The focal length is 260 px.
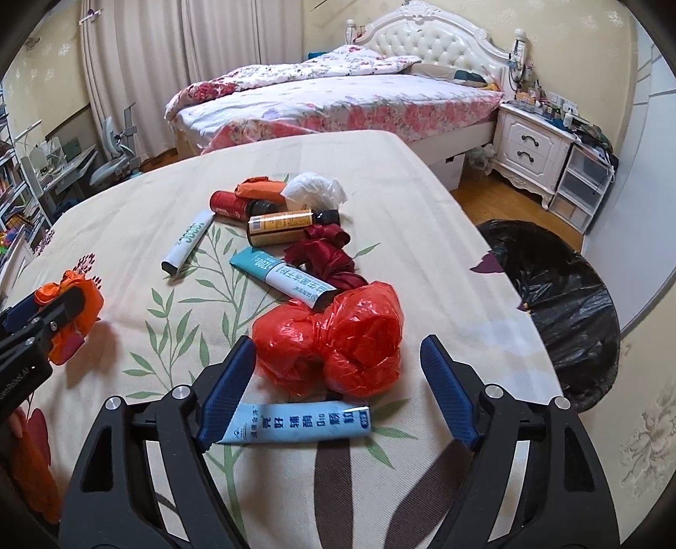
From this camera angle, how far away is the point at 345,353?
0.11 meters

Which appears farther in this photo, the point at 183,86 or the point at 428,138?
the point at 183,86

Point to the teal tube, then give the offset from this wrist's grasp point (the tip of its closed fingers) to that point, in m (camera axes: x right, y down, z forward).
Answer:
(281, 273), offset (-0.037, -0.036, 0.031)

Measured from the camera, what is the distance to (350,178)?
10.49 inches

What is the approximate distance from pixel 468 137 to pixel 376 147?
1.24 meters

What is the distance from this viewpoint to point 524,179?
4.360 ft

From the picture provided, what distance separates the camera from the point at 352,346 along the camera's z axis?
0.11 meters

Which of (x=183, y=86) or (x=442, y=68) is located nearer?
(x=442, y=68)

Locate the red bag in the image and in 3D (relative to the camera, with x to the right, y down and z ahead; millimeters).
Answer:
(334, 342), at (-2, 30, 110)

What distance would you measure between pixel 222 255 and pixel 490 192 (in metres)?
1.66

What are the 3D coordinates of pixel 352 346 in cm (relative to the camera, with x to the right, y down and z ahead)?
(0.6, 3.1, 10.6)

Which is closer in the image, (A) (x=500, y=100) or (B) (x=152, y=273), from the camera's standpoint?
(B) (x=152, y=273)

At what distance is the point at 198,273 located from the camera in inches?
7.28

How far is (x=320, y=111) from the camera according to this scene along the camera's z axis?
0.62 metres

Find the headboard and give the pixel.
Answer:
(427, 47)

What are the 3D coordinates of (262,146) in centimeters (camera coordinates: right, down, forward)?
(-11.9, -19.5, 35.8)

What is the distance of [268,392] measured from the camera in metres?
0.12

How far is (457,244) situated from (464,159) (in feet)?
4.66

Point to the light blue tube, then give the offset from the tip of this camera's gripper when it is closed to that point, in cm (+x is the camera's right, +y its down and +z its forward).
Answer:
[296, 427], offset (-2.1, 3.5, -2.5)

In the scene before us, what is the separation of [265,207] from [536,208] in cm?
177.3

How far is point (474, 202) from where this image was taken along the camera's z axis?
4.333ft
